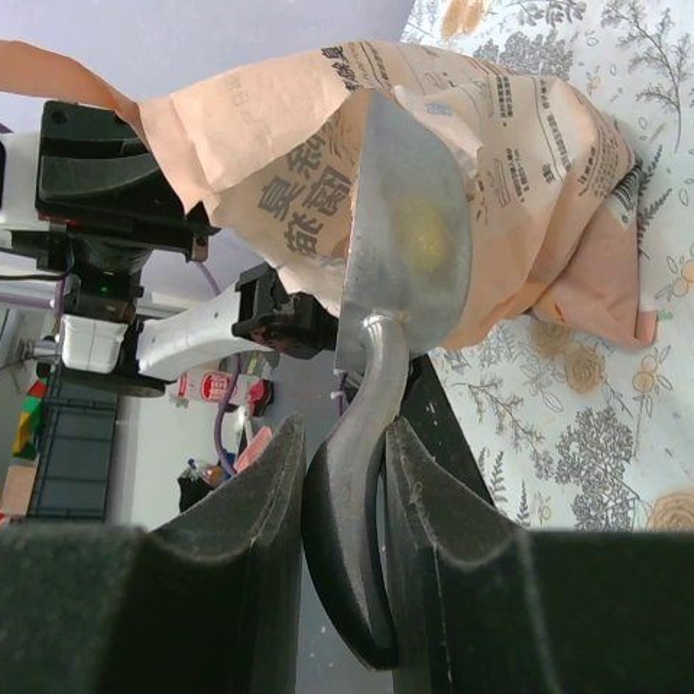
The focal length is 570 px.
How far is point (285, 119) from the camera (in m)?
0.233
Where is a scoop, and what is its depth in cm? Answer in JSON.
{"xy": [409, 252], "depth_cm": 16.8}
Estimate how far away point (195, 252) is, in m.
0.342
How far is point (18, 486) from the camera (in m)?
2.331
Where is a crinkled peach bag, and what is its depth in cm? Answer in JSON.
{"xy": [256, 143], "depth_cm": 23.1}
